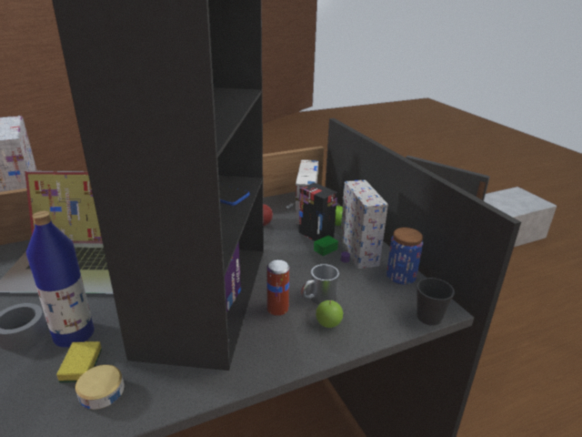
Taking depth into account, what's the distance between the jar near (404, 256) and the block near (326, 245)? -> Approximately 0.25 meters.
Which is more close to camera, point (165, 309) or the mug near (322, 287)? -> Point (165, 309) is the nearer one.
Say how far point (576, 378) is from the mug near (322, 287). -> Best guess: 1.77 meters.
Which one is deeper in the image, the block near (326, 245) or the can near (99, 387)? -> The block sits farther back.
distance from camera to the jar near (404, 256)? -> About 1.19 meters from the camera.
